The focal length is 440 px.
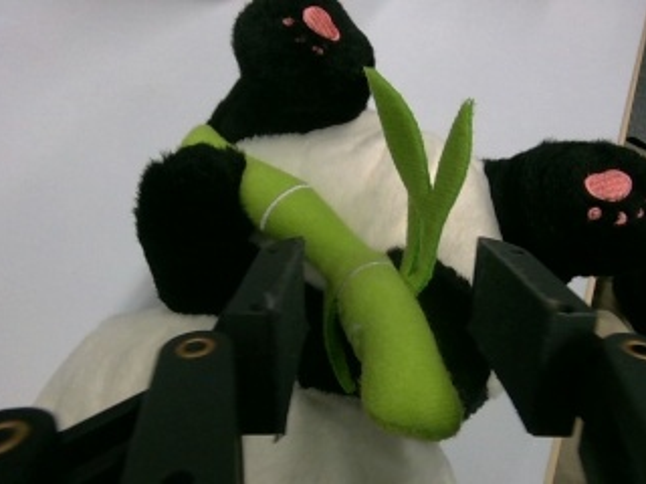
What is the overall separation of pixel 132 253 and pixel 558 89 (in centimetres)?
29.7

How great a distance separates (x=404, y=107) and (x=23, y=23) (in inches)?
12.45

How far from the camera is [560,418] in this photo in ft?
0.234

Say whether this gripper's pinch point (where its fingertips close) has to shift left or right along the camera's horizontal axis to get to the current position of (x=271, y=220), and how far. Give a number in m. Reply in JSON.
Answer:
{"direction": "left", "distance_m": 0.032}

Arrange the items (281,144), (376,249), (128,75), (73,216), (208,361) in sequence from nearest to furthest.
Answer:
(208,361)
(376,249)
(281,144)
(73,216)
(128,75)

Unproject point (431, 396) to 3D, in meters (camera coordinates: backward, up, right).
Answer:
(-0.084, -0.030, 0.021)

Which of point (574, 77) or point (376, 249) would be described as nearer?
point (376, 249)

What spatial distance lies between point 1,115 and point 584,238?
1.025 feet

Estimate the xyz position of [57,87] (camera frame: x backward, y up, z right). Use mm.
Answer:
(-279, 95, -163)

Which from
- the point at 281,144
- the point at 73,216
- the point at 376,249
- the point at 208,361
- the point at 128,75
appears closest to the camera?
the point at 208,361

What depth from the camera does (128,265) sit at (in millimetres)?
236

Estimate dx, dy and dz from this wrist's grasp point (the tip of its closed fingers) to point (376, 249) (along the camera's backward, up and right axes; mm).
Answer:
(-12, 6, -2)

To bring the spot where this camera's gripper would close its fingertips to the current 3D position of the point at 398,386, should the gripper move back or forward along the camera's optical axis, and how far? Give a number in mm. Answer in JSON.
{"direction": "back", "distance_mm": 27}

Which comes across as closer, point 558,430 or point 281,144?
point 558,430

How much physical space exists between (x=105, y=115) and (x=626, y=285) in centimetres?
41.0

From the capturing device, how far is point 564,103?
29.4cm

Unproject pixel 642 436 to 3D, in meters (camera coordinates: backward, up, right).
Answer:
(-0.049, -0.023, 0.038)

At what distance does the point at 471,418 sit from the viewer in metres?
0.208

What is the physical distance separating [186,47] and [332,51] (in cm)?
19.7

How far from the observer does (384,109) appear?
0.099m

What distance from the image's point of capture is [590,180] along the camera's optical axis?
0.414ft

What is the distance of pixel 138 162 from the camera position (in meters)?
0.261

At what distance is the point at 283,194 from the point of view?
5.24 inches

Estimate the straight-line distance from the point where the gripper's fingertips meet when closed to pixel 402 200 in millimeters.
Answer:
28

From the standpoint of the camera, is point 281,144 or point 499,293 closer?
point 499,293

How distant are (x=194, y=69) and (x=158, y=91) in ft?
0.092

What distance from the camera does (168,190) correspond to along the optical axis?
139 mm
